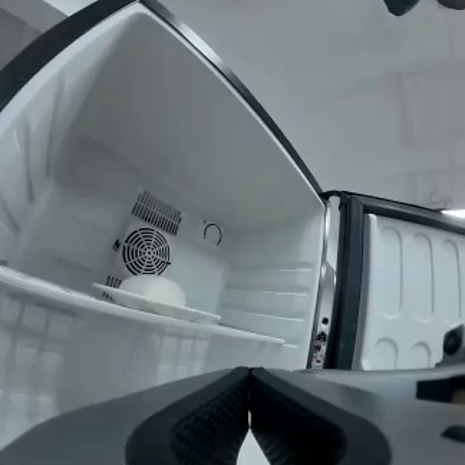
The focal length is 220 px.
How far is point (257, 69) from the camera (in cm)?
183.2
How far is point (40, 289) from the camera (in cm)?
10.9
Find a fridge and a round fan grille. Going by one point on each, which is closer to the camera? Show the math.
Fridge: pixel (115, 154), depth ≈ 28.9 cm
Round fan grille: pixel (147, 254), depth ≈ 32.5 cm
Comparison: 28.9 < 32.5
Closer to the camera: fridge
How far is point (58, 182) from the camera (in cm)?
23.1
